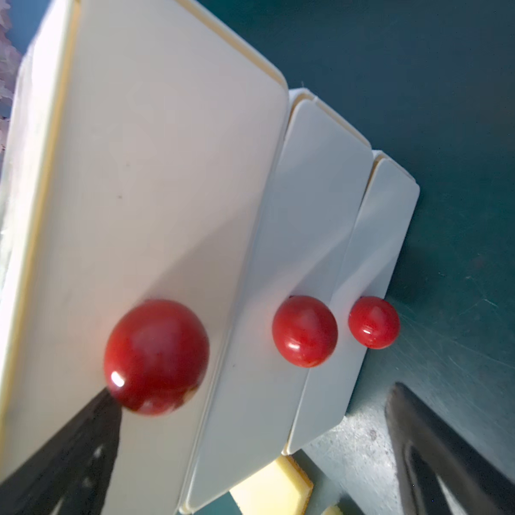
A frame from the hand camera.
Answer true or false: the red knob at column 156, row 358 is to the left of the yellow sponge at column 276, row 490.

True.

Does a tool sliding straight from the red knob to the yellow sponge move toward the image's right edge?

Yes.

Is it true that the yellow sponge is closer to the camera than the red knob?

No.

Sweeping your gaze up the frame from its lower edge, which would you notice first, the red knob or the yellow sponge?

The yellow sponge.

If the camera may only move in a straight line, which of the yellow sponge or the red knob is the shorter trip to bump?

The red knob.

